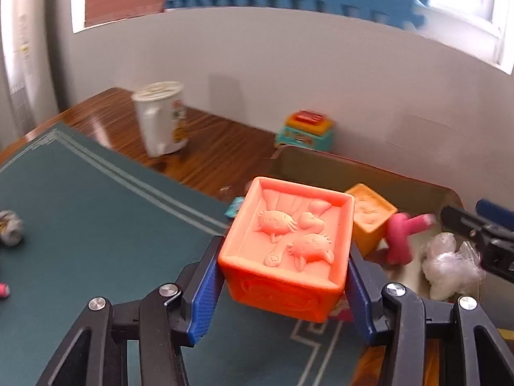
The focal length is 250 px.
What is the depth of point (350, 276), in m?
0.090
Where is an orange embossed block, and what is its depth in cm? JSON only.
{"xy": [291, 243], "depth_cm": 10.2}
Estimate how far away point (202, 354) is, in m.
0.168
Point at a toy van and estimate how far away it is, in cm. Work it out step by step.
Pixel: (306, 132)
Endpoints: (282, 128), (334, 133)
Size in pixels = sqrt((334 - 282)^2 + (133 - 128)^2) = 52 px
True size: about 8.2 cm
Depth = focal length * true size / size in pixels = 250 * 8.2 / 52 = 39.4 cm
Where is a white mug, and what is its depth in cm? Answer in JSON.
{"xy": [161, 119], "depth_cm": 34.6}
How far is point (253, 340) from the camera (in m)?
0.184
